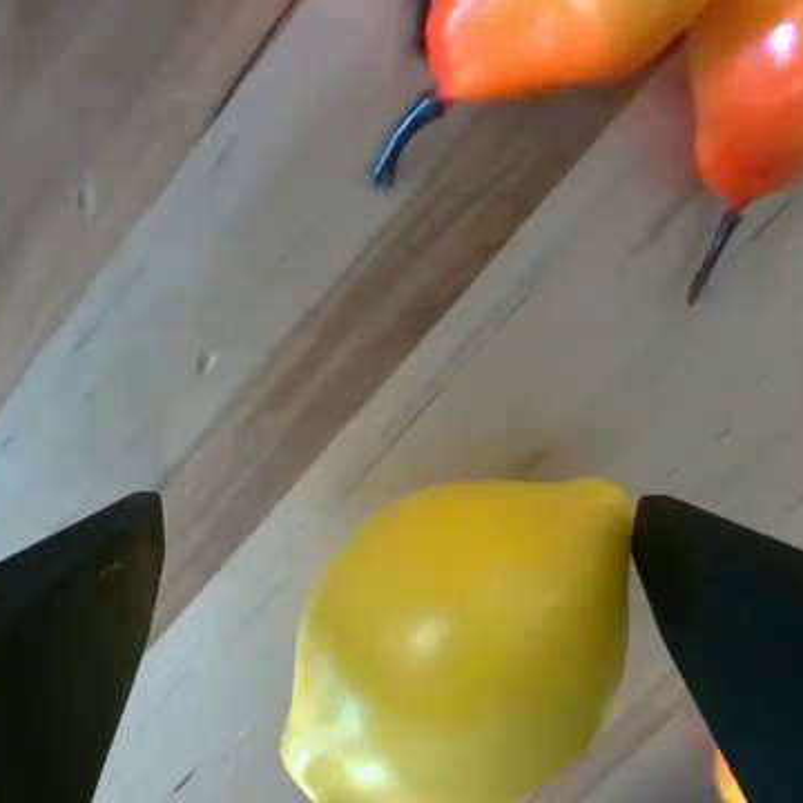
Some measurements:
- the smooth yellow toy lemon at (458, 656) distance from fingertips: 2 cm
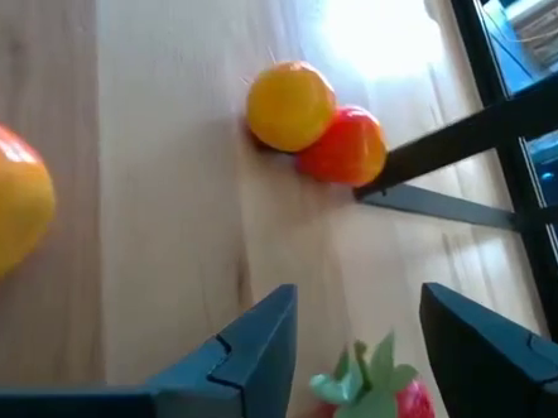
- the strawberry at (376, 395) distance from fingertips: 4 cm
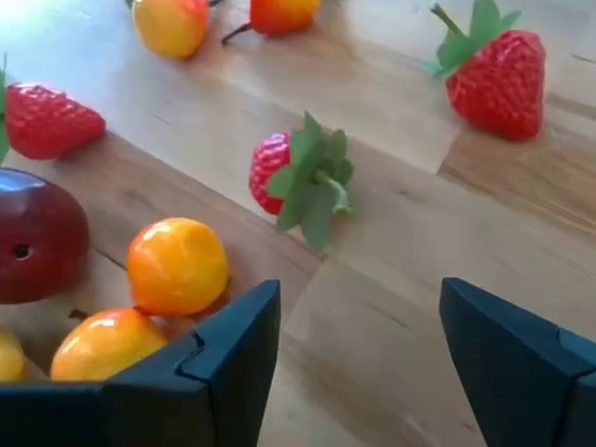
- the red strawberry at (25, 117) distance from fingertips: 15 cm
